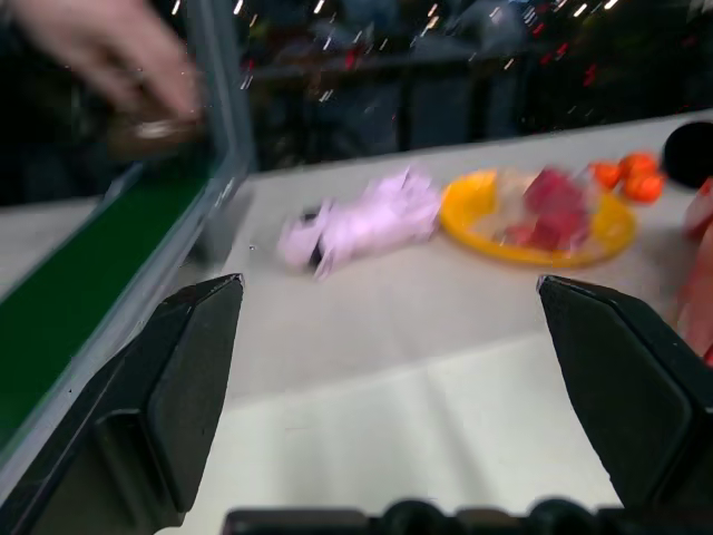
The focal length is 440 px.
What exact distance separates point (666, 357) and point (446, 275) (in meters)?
0.336

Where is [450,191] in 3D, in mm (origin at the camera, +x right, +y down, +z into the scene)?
(107, -87, 494)

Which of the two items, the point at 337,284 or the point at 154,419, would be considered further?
the point at 337,284

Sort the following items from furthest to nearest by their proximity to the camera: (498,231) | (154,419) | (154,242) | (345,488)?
(498,231) → (154,242) → (345,488) → (154,419)

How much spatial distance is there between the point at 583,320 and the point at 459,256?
0.344 metres

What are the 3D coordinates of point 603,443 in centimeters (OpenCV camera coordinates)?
(4.5, 3.2, 7.9)

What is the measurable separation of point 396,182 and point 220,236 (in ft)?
0.597

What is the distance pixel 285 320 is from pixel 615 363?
0.991 feet

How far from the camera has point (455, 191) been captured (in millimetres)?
497

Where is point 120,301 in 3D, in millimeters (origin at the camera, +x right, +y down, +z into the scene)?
(-140, 20, 261)

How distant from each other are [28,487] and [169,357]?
0.073ft

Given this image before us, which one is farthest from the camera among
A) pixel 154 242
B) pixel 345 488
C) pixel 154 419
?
pixel 154 242

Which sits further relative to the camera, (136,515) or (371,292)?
(371,292)

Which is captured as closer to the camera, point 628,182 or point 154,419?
point 154,419

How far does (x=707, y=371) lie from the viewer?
0.064 m

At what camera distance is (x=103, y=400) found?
0.060m

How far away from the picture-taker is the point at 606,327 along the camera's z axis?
0.078 metres

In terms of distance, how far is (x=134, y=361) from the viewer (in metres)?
0.066

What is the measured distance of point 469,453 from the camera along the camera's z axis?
0.822 ft

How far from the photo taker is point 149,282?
27.9 centimetres

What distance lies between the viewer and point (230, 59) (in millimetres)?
560

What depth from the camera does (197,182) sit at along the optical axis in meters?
0.404

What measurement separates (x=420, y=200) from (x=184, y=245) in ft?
0.718
